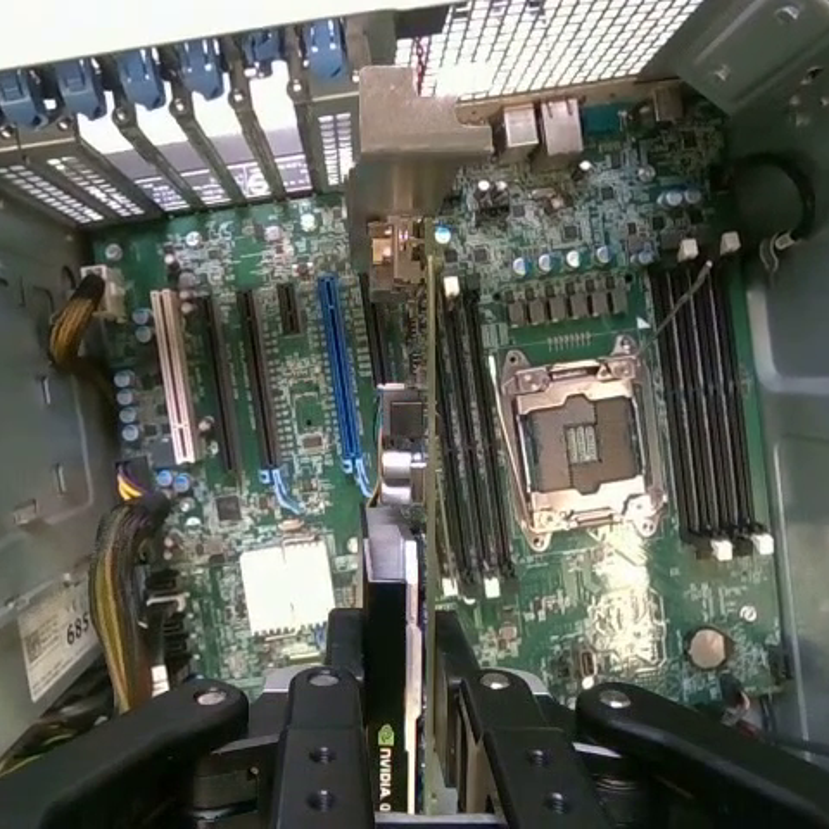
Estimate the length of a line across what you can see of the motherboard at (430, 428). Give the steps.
Actual span ~ 31.5 cm
Edge pixels: (120, 462), (754, 393)
Span in pixels = sqrt((754 - 120)**2 + (462 - 393)**2) = 638 px
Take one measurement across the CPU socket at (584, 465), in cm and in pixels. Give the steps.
Actual span ~ 8.3 cm
Edge pixels: (570, 363), (593, 526)
Span in pixels = sqrt((593 - 570)**2 + (526 - 363)**2) = 165 px
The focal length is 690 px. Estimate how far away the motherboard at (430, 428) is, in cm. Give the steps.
Distance = focal length * actual span / span in pixels = 690 * 31.5 / 638 = 34.1 cm
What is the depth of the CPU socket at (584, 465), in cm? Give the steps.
Distance = focal length * actual span / span in pixels = 690 * 8.3 / 165 = 34.7 cm
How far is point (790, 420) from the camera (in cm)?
32.4
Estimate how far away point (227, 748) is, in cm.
10.4
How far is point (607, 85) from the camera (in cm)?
30.2
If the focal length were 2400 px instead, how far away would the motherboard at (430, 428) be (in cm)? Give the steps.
Distance = focal length * actual span / span in pixels = 2400 * 31.5 / 638 = 118.5 cm
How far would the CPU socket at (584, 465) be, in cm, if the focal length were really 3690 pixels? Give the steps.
Distance = focal length * actual span / span in pixels = 3690 * 8.3 / 165 = 185.6 cm
